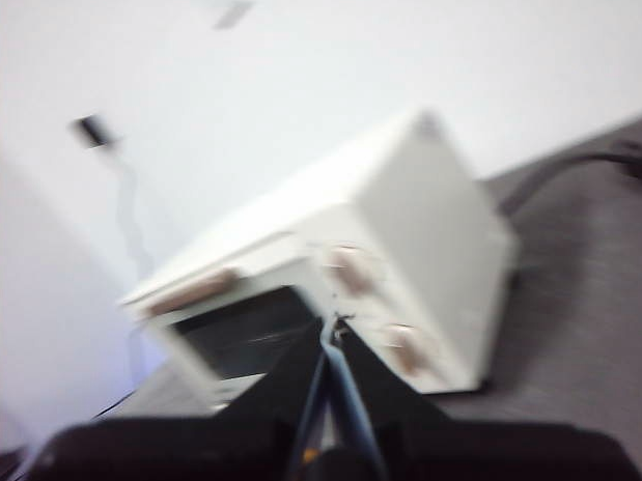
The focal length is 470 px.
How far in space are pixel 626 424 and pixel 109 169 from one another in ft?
3.567

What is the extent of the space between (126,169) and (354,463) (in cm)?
111.3

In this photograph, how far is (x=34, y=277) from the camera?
119.2 cm

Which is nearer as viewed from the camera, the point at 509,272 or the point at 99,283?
the point at 509,272

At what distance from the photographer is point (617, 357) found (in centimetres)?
33.6

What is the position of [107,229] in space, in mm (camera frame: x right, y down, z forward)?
(-536, -27, 1191)

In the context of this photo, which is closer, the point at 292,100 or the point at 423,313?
the point at 423,313

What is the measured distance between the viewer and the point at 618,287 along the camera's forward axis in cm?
39.7

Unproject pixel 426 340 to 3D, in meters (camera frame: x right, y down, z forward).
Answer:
(0.079, 0.075, 0.347)

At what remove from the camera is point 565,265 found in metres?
0.466

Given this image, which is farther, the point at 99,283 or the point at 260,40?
the point at 99,283

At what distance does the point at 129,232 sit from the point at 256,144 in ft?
1.494

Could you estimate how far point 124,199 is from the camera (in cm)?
112.3

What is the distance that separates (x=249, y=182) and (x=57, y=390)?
77.7cm

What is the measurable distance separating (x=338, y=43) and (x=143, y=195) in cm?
59.2

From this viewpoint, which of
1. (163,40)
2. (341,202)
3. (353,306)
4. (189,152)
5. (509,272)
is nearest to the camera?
(341,202)

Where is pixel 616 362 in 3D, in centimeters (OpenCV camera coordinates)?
(21.2, 8.8, 33.4)

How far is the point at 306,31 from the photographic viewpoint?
77.8cm

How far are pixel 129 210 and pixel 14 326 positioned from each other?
0.424 metres

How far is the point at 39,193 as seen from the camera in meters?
1.188

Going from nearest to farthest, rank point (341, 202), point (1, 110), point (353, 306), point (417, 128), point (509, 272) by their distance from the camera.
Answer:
point (341, 202) < point (353, 306) < point (417, 128) < point (509, 272) < point (1, 110)

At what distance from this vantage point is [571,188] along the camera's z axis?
1.976 feet

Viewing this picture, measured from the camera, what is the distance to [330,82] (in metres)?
0.814
